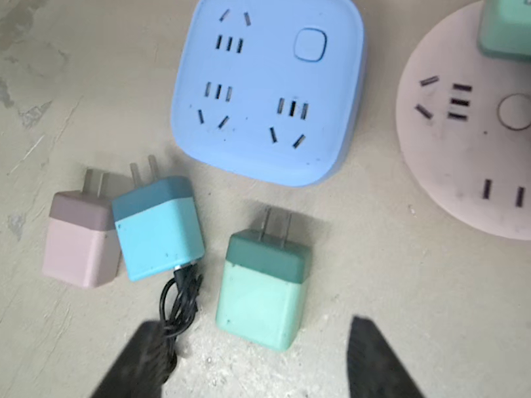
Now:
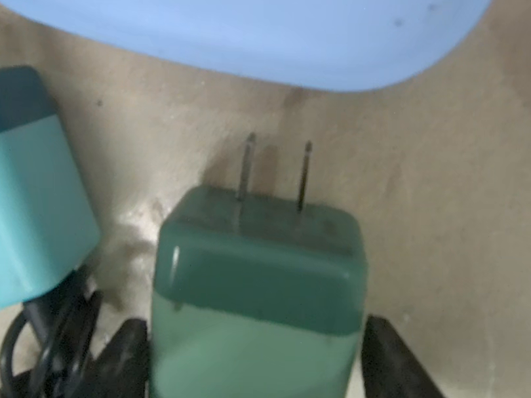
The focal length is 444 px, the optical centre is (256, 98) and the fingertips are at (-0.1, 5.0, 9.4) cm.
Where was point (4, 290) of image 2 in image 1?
[170, 260]
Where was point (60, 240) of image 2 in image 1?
[191, 245]
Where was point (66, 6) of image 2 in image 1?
[207, 154]
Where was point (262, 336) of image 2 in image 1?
[264, 281]
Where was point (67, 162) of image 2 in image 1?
[196, 217]
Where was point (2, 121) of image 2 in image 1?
[177, 195]
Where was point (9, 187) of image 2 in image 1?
[177, 219]
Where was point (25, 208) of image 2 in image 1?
[181, 228]
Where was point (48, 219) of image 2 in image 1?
[189, 235]
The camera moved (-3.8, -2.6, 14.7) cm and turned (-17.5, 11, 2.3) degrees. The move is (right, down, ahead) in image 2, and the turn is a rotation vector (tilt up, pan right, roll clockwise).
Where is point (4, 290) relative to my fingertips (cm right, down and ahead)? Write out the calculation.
Same point in image 1: (170, 260)
Lens distortion: small
With the camera's turn undone = (170, 260) rotated by (17.5, -11, -2.3) degrees = (89, 127)
Parallax in y = 127 - 290 = -163 px
Pixels from centre = 127 - 98 = 29 px
Depth = (focal length × move down - pixels from centre × move ahead) / parallax = (444 × (-2.6) - 29 × 14.7) / (-163) = (-1154.4 - 426.3) / (-163) = -1580.7 / (-163) = 9.7 cm
Right of the camera ≈ -5.5 cm
Down from the camera ≈ 3.9 cm
Offset = (right, down, depth) - fingertips = (-5.5, 3.9, 9.7) - (-0.1, 5.0, 9.4) = (-5.4, -1.1, 0.3) cm
Between the fingers? no
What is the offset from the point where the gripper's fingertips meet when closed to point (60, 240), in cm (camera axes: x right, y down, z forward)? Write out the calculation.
Same point in image 1: (191, 245)
Lens distortion: small, but non-square pixels can throw off triangulation
Depth ≈ 9.4 cm
Right of the camera ≈ -4.2 cm
Down from the camera ≈ 2.8 cm
Offset = (right, down, depth) - fingertips = (-4.2, 2.8, 9.4) - (-0.1, 5.0, 9.4) = (-4.1, -2.2, 0.0) cm
Between the fingers? no
